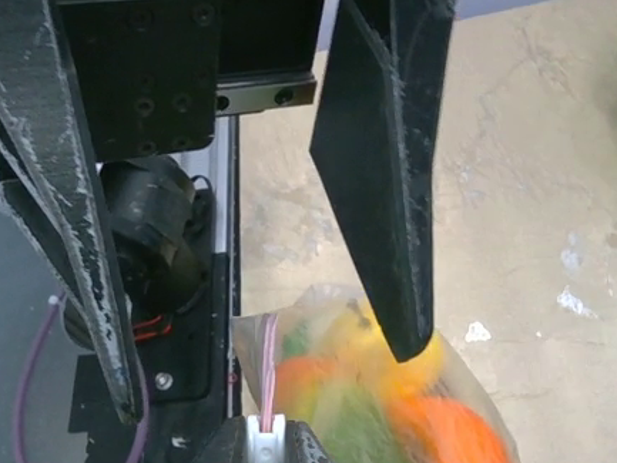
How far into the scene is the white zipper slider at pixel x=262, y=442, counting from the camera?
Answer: Estimated at 135 millimeters.
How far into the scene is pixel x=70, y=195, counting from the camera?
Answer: Estimated at 113 millimeters.
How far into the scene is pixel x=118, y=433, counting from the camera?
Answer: Estimated at 458 millimeters.
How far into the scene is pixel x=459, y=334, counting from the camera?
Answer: Estimated at 457 millimeters.
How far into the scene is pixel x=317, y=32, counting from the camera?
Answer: Estimated at 176 millimeters.
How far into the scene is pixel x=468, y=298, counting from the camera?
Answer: Estimated at 472 millimeters.
